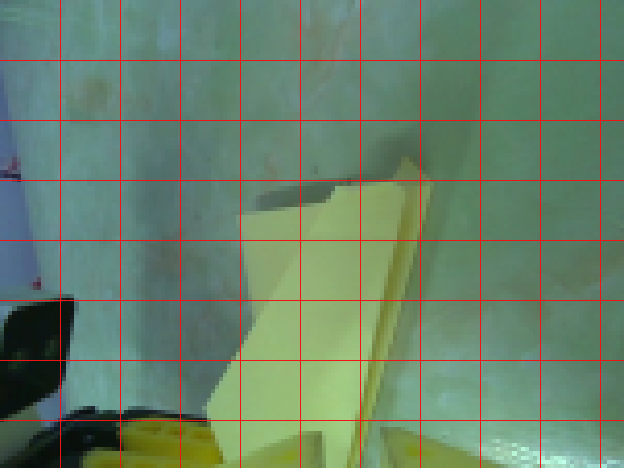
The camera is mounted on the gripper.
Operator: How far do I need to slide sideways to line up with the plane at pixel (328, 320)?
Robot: left 0.006 meters
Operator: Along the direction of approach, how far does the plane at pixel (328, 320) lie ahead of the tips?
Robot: 0.057 meters
